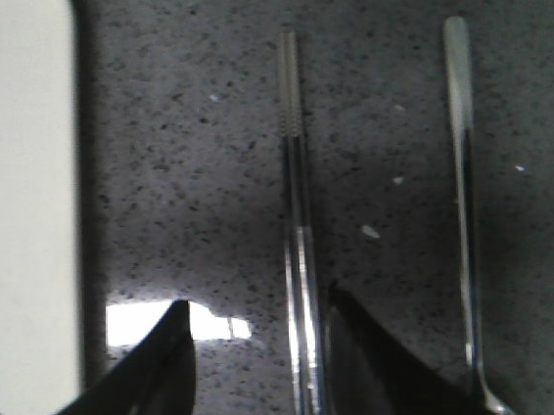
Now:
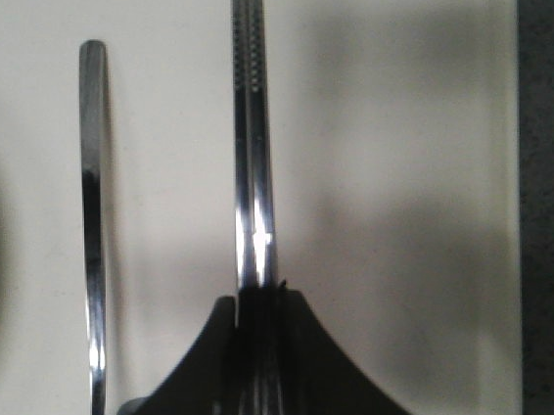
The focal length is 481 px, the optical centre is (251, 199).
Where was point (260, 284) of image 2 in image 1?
moved
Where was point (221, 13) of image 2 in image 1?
out of view
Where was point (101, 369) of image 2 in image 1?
out of view
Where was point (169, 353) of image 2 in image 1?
out of view
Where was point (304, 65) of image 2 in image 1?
out of view
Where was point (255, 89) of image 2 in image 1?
moved
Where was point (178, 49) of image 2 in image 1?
out of view
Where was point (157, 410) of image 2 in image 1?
on the gripper
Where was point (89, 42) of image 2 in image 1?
out of view
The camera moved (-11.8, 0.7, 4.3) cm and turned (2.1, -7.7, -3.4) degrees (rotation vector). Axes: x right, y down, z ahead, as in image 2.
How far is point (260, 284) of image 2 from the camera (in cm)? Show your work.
Match in image 1: it moved, so can't triangulate
Estimated depth ≈ 11.4 cm
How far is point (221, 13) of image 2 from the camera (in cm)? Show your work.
Match in image 1: out of view, so can't triangulate
Estimated depth ≈ 17.2 cm
